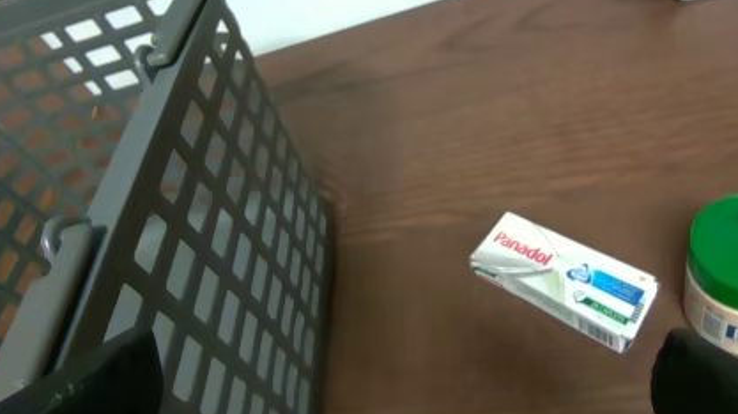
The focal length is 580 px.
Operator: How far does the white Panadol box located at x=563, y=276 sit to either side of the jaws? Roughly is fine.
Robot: 4 in right.
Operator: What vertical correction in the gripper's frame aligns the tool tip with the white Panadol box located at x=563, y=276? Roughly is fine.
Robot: 7 in down.
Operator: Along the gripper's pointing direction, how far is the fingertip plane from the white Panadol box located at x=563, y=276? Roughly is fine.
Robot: ~10 in.
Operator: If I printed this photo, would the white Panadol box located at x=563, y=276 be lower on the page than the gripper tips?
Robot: No.
